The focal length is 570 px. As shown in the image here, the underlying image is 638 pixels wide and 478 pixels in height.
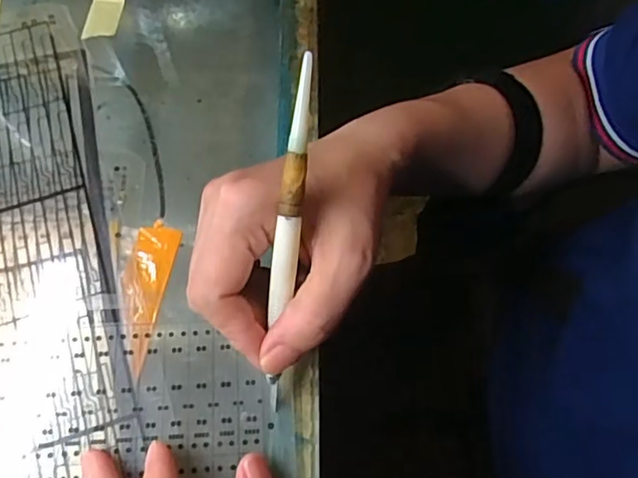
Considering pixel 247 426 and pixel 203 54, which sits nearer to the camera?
pixel 247 426

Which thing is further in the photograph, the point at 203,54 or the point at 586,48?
the point at 203,54

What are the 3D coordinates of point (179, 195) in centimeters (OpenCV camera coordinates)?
(-12.2, -3.8, 49.6)

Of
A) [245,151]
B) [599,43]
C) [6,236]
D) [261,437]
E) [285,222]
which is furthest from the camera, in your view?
[245,151]

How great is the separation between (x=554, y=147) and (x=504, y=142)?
0.046 m

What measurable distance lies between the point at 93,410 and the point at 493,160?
0.796ft

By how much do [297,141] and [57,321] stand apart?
148mm

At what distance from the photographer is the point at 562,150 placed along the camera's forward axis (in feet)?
1.147

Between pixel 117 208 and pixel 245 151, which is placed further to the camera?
pixel 245 151

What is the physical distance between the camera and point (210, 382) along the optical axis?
0.260m

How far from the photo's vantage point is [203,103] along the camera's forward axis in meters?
0.531

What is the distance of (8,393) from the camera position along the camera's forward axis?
25.4 cm

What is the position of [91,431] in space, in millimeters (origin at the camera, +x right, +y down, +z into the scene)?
(-100, 84, 248)

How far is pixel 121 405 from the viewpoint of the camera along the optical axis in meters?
0.253

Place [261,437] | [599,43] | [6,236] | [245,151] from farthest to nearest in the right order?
[245,151], [599,43], [6,236], [261,437]

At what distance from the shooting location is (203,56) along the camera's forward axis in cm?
55.0

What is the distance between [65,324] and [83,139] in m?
0.106

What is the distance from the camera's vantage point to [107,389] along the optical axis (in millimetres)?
256

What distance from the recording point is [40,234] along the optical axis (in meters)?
0.286

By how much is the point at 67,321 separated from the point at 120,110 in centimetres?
30.8

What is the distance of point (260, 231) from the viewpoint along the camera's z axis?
0.226 meters

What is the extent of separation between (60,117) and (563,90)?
29.6cm

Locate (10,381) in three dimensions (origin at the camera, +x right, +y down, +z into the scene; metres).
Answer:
(-0.140, 0.065, 0.256)
